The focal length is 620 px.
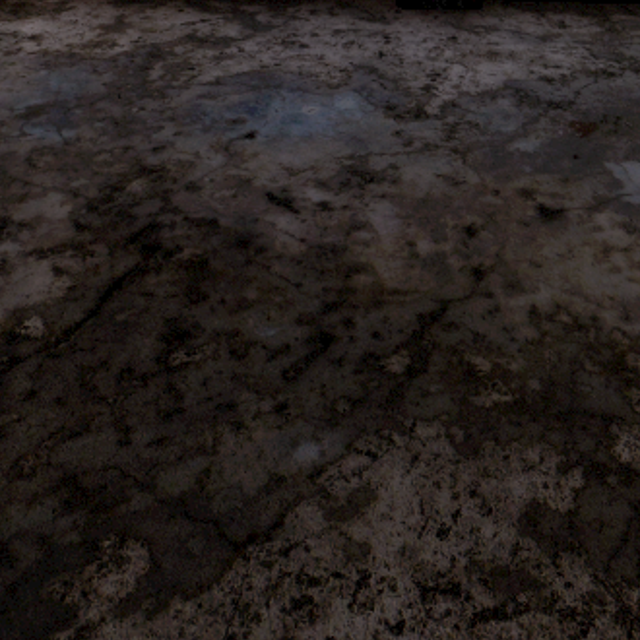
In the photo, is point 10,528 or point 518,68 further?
point 518,68

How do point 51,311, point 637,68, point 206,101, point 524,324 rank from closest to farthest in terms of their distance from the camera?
1. point 524,324
2. point 51,311
3. point 206,101
4. point 637,68

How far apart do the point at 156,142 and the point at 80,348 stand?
1.38 m

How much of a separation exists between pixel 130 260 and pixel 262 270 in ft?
1.71

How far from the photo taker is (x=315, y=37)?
4.19 m

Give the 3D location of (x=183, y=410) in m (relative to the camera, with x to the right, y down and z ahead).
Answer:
(-0.42, 0.30, 2.06)

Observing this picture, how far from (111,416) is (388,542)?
0.98 meters

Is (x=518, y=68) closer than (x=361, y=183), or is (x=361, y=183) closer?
(x=361, y=183)

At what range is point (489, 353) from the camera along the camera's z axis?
2160 millimetres

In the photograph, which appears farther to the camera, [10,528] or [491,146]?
[491,146]

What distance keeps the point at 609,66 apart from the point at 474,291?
7.87ft

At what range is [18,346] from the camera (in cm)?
231

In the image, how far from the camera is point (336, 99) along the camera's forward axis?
358cm

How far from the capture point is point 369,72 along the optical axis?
382cm

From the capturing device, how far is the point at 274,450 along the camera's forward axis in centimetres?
192

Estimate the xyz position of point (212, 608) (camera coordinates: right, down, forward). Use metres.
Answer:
(-0.27, 0.74, 1.58)

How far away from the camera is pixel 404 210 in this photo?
2812 millimetres

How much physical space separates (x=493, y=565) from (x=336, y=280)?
1278 mm

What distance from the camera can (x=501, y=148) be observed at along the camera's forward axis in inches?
125

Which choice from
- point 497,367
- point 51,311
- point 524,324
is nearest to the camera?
point 497,367

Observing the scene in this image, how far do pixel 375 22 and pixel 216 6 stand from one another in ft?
3.54

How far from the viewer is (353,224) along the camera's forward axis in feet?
9.03

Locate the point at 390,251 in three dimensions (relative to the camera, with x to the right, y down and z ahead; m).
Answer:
(0.31, -0.28, 2.61)
